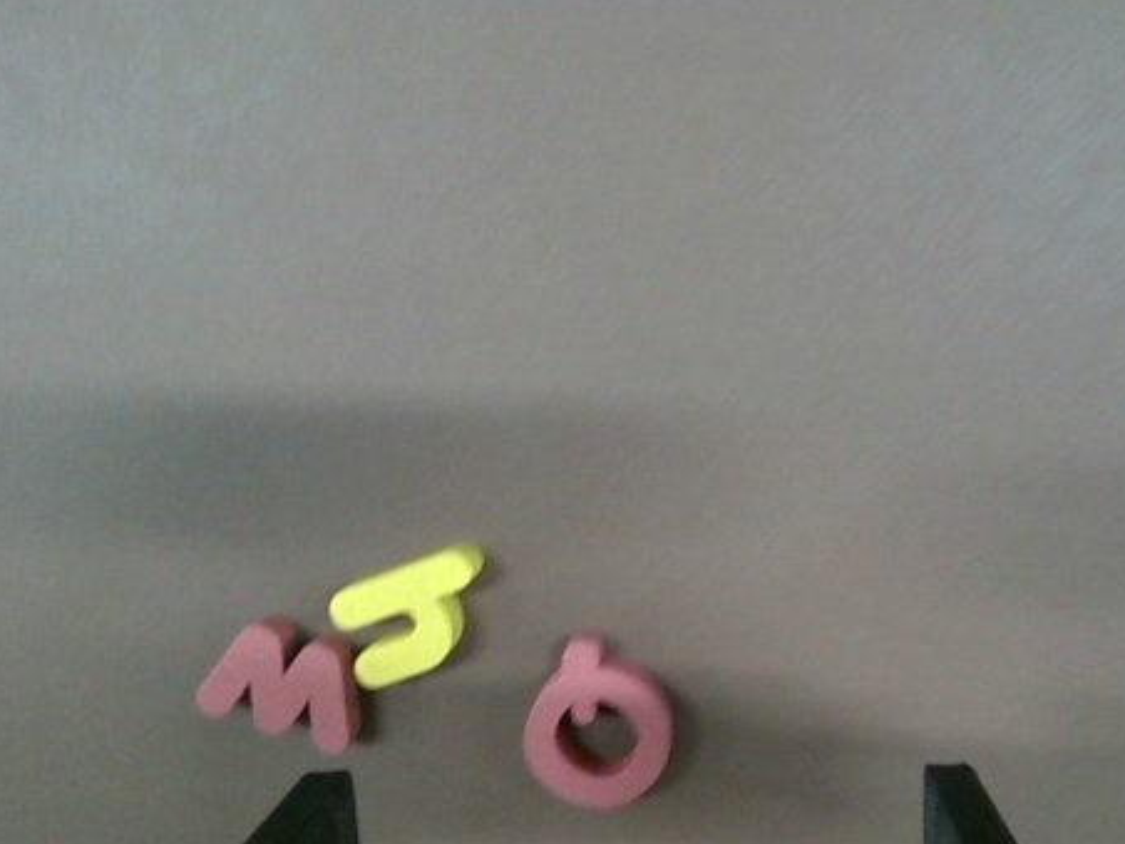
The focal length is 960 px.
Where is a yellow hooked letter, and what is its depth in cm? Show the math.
Position in the image: (445, 626)
Edges: (399, 568), (436, 665)
Size in pixels = √((436 - 399)² + (665 - 568)²) = 104 px
True size ≈ 2.3 cm
Depth = focal length · true size / size in pixels = 960 · 2.3 / 104 = 21.2 cm
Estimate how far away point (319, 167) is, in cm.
20.6
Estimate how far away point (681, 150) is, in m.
0.203
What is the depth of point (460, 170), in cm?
20.5
